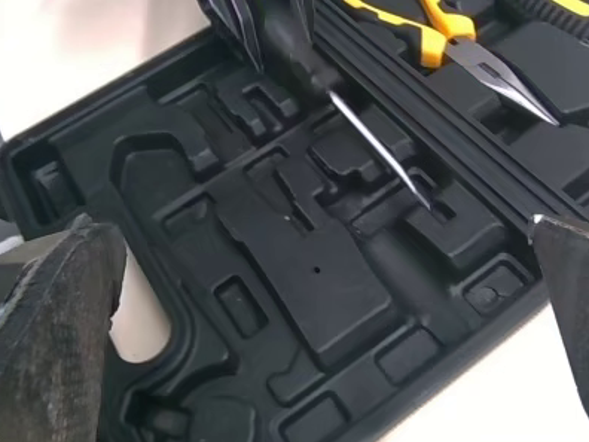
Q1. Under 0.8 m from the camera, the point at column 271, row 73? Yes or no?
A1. yes

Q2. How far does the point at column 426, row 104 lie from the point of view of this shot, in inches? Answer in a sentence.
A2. From where the picture was taken, the point at column 426, row 104 is about 11.3 in away.

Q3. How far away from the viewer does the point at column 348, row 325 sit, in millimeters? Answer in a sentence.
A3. The point at column 348, row 325 has a depth from the camera of 246 mm.

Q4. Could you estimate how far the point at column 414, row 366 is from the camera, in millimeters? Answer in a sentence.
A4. The camera is separated from the point at column 414, row 366 by 239 mm.

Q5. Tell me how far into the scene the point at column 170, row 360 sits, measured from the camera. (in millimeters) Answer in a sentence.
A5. From the viewpoint of this photo, the point at column 170, row 360 is 245 mm away.

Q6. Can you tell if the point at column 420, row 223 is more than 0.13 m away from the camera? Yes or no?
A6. yes

